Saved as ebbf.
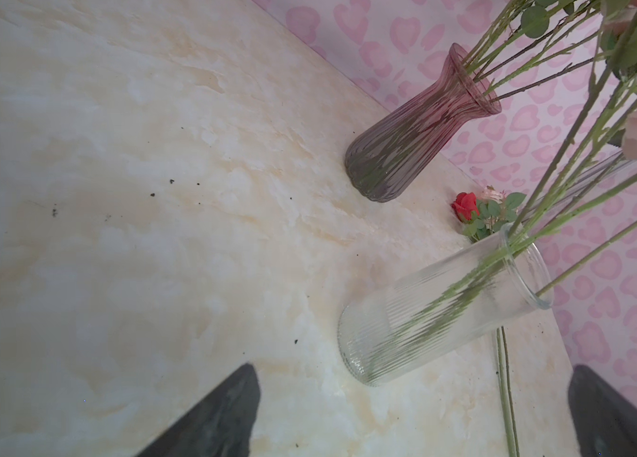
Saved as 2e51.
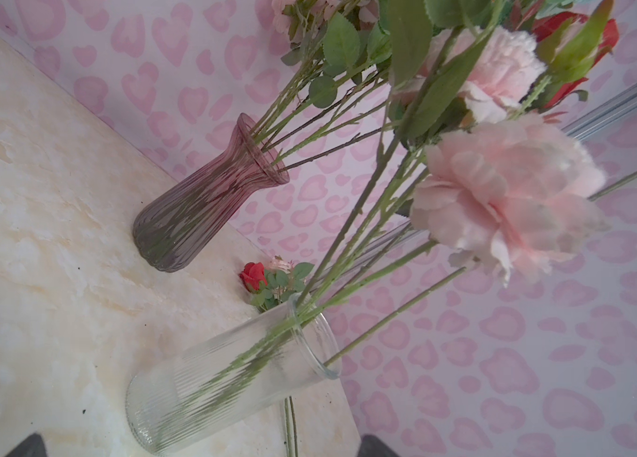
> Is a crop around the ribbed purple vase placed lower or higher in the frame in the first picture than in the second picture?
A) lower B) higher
B
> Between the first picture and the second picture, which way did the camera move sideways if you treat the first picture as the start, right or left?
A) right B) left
A
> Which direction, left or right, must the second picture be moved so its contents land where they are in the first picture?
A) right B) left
A
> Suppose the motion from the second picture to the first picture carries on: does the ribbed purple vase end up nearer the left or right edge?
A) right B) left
A
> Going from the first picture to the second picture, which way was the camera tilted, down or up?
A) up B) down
A
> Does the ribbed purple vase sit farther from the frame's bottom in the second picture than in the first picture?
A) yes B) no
B
